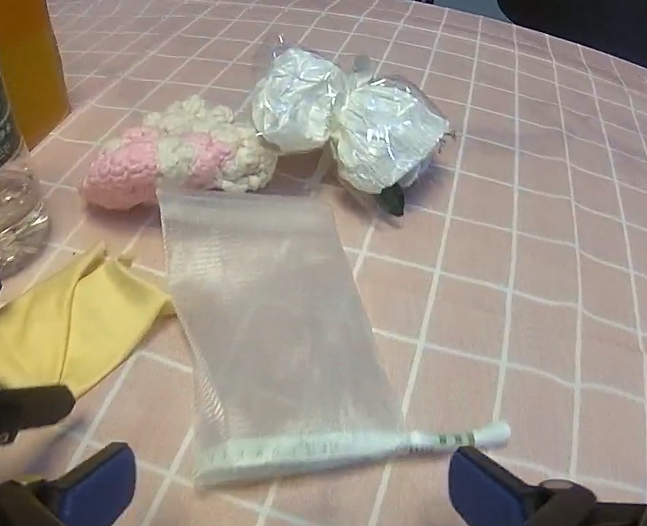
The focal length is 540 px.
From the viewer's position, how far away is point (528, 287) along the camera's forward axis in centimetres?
26.8

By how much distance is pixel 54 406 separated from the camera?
0.577 feet

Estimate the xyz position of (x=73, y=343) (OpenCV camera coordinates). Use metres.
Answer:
(-0.111, 0.034, 0.221)

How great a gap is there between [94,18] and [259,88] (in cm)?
37.2

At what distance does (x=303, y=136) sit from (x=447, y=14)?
1.215 feet

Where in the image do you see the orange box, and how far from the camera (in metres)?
[26,44], 0.302 metres

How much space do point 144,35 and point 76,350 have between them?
37.3 cm

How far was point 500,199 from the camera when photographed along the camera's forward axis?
317mm

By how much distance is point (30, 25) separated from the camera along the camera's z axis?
0.300 m

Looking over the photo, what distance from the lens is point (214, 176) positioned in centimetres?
26.8

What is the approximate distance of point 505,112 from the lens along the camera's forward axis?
1.297 ft

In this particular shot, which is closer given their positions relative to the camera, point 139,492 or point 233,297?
point 139,492

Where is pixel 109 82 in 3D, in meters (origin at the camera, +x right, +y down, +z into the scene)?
(-0.174, -0.153, 0.410)

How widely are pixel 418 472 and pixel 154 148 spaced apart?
0.192 metres

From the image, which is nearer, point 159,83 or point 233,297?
point 233,297

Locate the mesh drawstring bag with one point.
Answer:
[274,313]

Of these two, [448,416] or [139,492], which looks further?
[448,416]

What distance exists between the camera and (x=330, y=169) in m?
0.323

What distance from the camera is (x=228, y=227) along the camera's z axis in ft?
0.865
